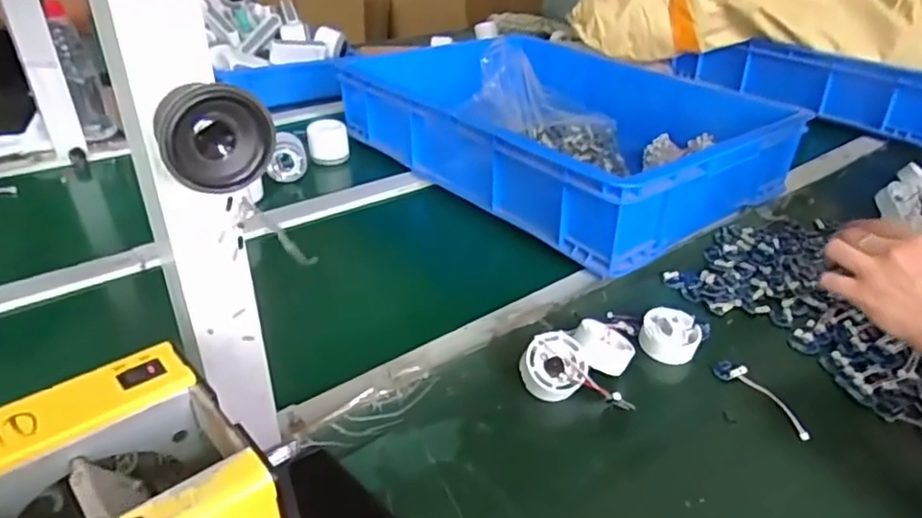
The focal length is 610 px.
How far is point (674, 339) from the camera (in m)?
0.580
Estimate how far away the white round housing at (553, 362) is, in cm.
53.6
